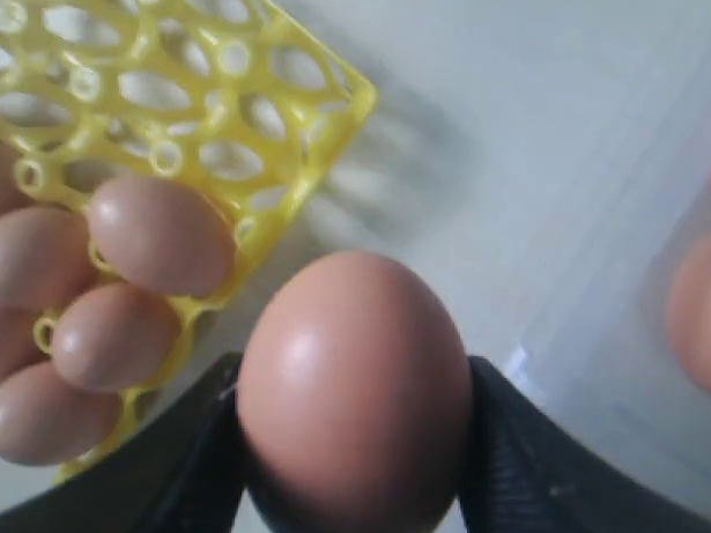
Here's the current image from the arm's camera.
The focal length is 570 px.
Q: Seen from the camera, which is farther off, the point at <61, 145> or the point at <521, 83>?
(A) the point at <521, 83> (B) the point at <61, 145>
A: (B)
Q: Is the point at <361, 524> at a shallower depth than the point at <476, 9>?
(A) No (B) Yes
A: (B)
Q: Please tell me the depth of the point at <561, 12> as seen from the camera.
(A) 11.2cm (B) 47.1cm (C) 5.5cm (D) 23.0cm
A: (D)
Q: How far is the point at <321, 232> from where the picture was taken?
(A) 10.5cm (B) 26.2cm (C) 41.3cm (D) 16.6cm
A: (B)
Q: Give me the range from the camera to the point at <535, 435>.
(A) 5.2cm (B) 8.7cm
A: (B)
